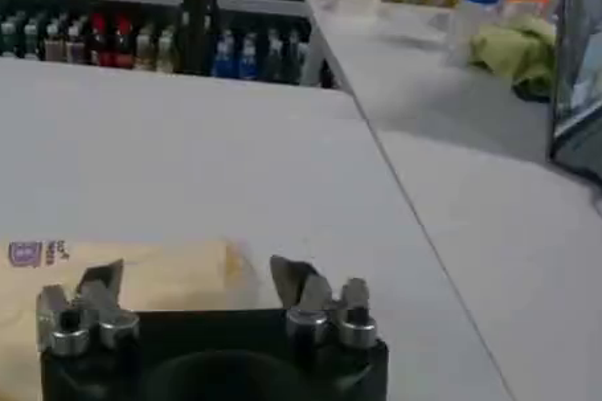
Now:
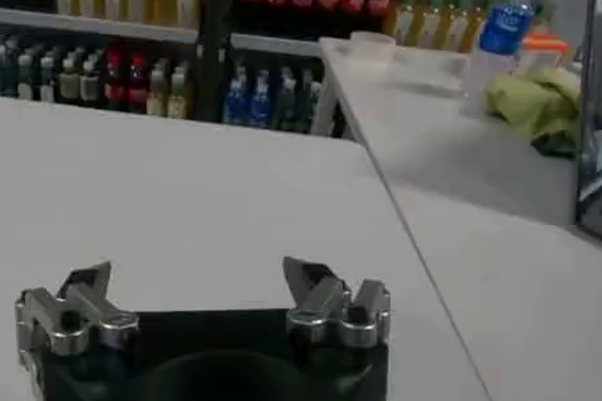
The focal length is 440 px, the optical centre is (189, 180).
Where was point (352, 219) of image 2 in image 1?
[341, 161]
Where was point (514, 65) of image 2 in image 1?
[496, 16]
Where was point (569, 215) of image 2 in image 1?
[545, 152]
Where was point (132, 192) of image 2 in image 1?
[128, 142]
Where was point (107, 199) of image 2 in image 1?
[103, 149]
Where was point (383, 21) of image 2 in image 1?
out of view
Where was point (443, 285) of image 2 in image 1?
[427, 217]
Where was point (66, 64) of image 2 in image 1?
[51, 30]
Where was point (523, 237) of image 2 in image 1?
[502, 174]
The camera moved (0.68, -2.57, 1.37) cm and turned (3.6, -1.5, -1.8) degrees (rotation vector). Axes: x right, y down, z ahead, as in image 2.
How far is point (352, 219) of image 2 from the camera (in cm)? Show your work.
In image 1: (341, 161)
Lens distortion: small
With the camera's turn undone = (341, 161) rotated by (-3.6, 1.5, 1.8) degrees = (354, 194)
Disparity in y = 194 - 219 = -25 px
Pixels from centre = 194 - 180 = 14 px
Depth = (focal length * move down - pixels from centre * move ahead) / disparity = (440 * (-2.57) - 14 * 1.37) / (-25) = (-1130.8 - 19.18) / (-25) = -1149.98 / (-25) = 46.0 cm
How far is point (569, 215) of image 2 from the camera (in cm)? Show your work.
In image 1: (545, 152)
Lens distortion: too large to triangulate
Estimated depth ≈ 49.3 cm
